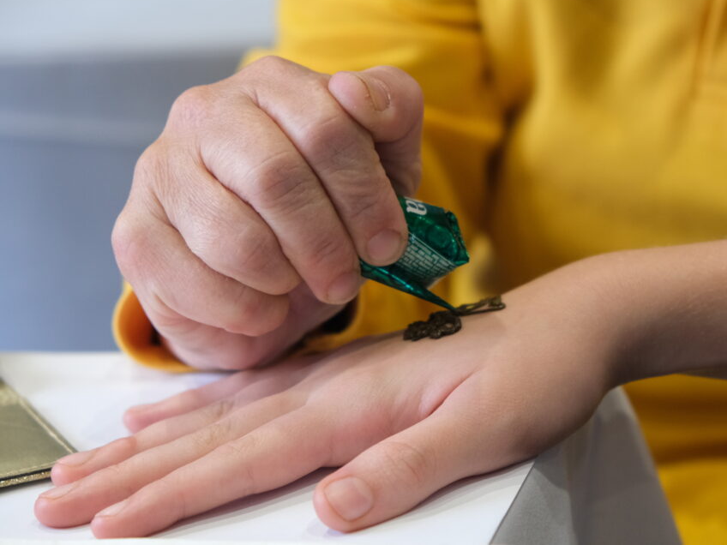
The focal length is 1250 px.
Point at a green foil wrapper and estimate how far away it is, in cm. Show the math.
Position in the image: (423, 252)
Edge pixels: (402, 290), (446, 210)
Size in the image = √((446 − 402)² + (290 − 210)²) = 91 px
Real size ≈ 2.6 cm
Distance = focal length × real size / size in the image = 1250 × 2.6 / 91 = 35.7 cm
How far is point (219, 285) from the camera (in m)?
0.343
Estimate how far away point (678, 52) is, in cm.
46.3
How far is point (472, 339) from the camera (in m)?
0.342
